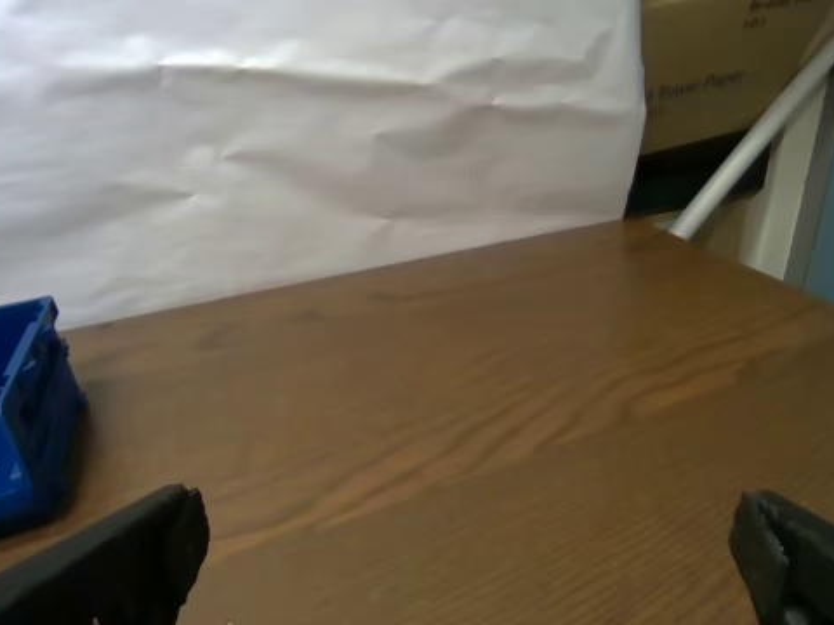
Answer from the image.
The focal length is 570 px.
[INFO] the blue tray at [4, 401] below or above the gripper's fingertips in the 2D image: Above
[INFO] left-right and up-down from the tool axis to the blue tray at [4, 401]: Left 25.2 cm, then down 10.6 cm
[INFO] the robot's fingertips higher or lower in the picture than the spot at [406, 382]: Lower
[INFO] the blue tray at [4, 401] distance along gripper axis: 16.3 cm
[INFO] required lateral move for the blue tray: Left
